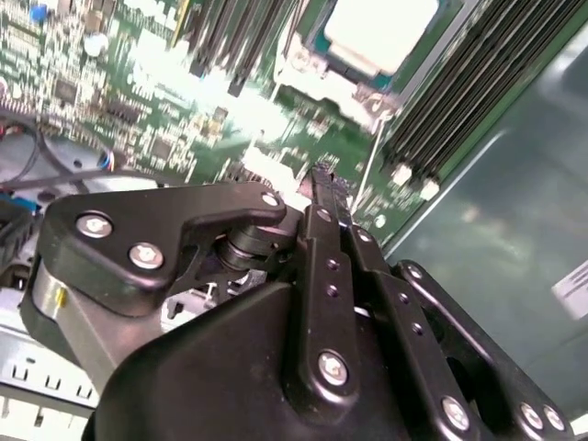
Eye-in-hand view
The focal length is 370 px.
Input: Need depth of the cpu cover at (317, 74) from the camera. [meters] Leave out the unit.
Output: 0.190
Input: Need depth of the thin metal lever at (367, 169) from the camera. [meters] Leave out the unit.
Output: 0.225
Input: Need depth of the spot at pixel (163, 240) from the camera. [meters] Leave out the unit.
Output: 0.077
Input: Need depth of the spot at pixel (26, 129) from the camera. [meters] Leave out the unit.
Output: 0.211
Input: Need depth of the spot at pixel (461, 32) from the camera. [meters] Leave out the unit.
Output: 0.181
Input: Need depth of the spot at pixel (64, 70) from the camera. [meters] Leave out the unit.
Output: 0.196
